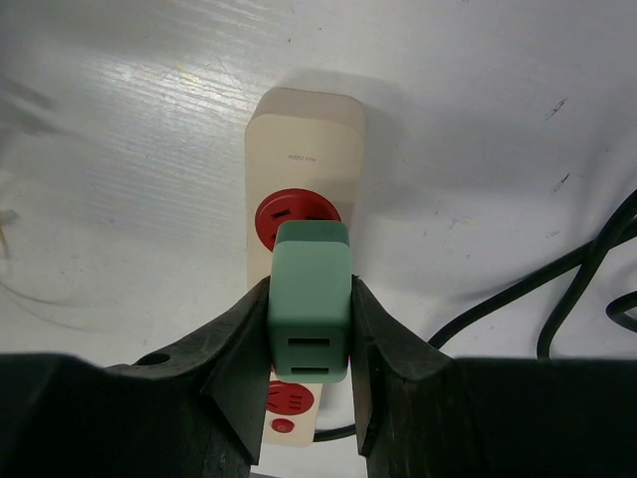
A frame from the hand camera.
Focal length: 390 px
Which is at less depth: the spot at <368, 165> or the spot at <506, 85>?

spot at <506, 85>

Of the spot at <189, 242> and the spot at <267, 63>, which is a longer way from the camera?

spot at <189, 242>

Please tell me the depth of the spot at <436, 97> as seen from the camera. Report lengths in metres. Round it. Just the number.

0.16

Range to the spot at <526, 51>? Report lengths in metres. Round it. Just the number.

0.15

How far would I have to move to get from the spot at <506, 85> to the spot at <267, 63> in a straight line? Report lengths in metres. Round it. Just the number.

0.10

